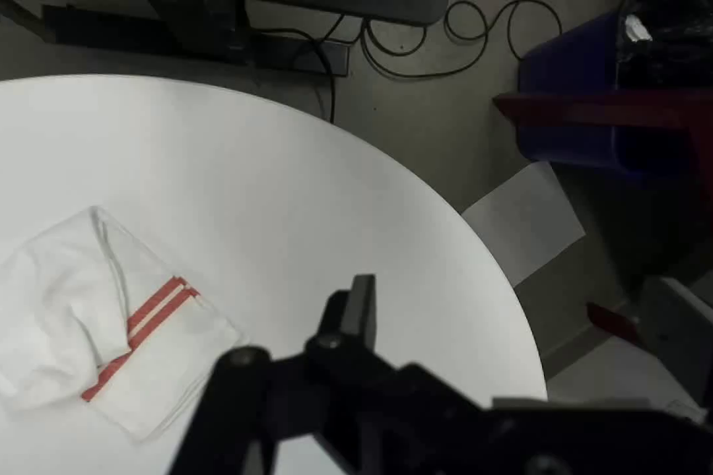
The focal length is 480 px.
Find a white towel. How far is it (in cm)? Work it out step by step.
Location: (111, 335)
Opposite edges: (4, 263), (177, 413)
Size in the image = √((177 - 4)² + (413 - 263)²) = 229 px
Actual size ≈ 20.2 cm
Distance from the camera = focal length · actual size / size in the image = 480 · 20.2 / 229 = 42.3 cm
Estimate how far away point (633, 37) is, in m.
0.932
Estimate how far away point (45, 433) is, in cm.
45.5
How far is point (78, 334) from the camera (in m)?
0.446
